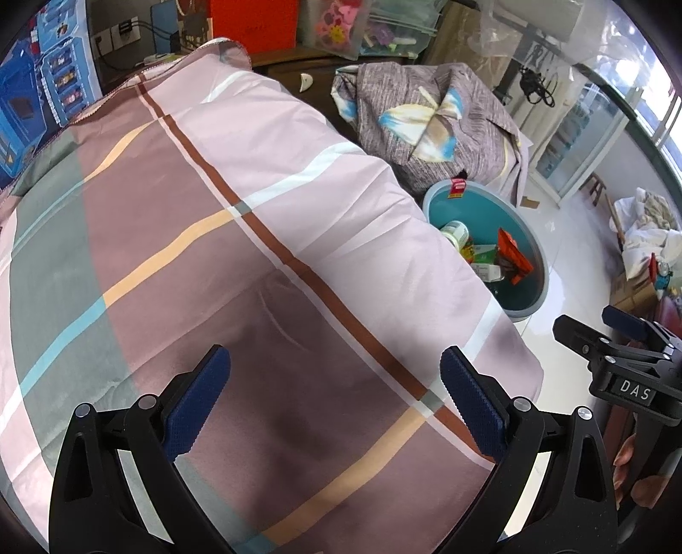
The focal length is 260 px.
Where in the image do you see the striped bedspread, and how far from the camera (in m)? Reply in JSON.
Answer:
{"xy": [213, 213], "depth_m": 0.196}

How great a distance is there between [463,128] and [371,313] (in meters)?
0.37

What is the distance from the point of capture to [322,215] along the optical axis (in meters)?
0.20

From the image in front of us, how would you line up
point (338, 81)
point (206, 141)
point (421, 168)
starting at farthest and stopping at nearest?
point (338, 81) → point (421, 168) → point (206, 141)

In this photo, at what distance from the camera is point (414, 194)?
40.2 centimetres

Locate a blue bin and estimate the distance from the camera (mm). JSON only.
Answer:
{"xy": [539, 279], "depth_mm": 308}

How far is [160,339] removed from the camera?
0.476 feet

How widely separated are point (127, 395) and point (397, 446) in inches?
7.07

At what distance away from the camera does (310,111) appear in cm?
24.2

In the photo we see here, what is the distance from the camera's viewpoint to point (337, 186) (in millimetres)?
218

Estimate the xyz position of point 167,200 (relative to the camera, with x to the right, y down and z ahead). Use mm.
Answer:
(-151, -70, 198)

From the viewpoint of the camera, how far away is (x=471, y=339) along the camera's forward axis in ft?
0.55

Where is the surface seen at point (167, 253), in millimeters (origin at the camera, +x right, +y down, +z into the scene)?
(-129, -18, 175)

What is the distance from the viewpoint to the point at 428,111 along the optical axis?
1.131ft

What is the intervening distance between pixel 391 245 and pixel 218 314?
129 mm

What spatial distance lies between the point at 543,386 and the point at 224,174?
108.0 centimetres

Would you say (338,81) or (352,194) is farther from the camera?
(338,81)

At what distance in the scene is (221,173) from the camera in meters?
0.22

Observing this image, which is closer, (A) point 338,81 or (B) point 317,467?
(B) point 317,467
